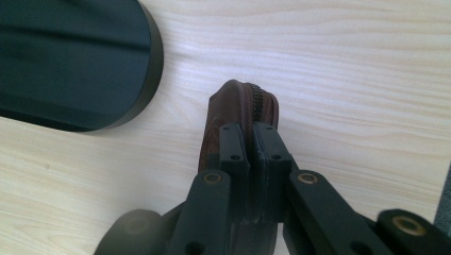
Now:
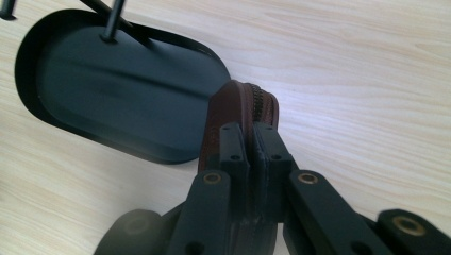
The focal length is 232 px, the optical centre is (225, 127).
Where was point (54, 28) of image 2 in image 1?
out of view
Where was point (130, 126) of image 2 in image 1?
[45, 94]
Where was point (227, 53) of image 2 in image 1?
out of view
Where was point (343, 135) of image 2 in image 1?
[294, 73]
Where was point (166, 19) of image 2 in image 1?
out of view
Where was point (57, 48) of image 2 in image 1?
out of view
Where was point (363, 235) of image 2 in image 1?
on the gripper
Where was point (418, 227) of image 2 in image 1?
on the gripper
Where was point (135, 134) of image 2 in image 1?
[52, 102]
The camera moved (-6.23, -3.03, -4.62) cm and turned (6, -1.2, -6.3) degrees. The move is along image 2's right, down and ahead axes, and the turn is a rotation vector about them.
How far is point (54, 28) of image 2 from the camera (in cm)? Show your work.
Match in image 1: out of view, so can't triangulate
Depth ≈ 31.6 cm
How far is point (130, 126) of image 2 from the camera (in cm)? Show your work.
Match in image 1: (45, 94)
Lens distortion: small
With the camera's turn undone = (45, 94) rotated by (-6, 1.2, 6.3) degrees = (58, 100)
Shift in x = 58 - 130 = -72 px
Pixels from centre = 58 - 225 = -167 px
Depth = (focal length × move right - pixels from centre × move ahead) / shift = (232 × (-6.23) - (-167) × (-4.62)) / (-72) = (-1445.36 - 771.54) / (-72) = -2216.9 / (-72) = 30.8 cm
